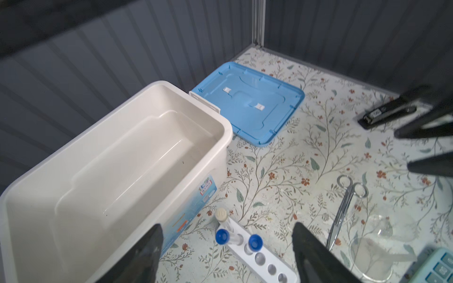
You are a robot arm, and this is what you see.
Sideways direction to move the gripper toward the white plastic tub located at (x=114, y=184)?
Left

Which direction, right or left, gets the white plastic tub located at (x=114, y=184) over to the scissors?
Right

